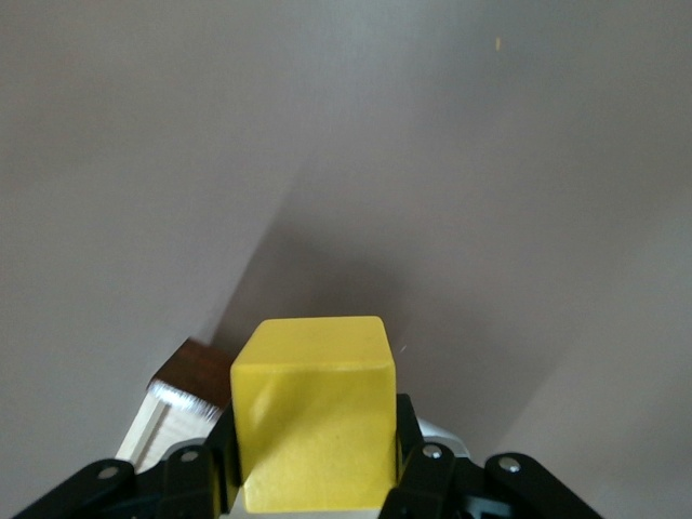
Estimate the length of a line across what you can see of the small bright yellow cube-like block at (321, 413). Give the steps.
Real size ≈ 4.8 cm
Opposite edges: (234, 416), (394, 411)
Size in pixels = √((394 − 234)² + (416 − 411)²) = 160 px
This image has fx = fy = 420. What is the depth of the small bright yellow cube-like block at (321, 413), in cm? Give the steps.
Depth = focal length × real size / size in pixels = 420 × 4.8 / 160 = 12.6 cm
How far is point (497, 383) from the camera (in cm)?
46.8
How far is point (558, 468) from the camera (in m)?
0.497
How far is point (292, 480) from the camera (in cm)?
12.6
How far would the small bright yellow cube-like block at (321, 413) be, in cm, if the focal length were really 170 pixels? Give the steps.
Depth = focal length × real size / size in pixels = 170 × 4.8 / 160 = 5.1 cm
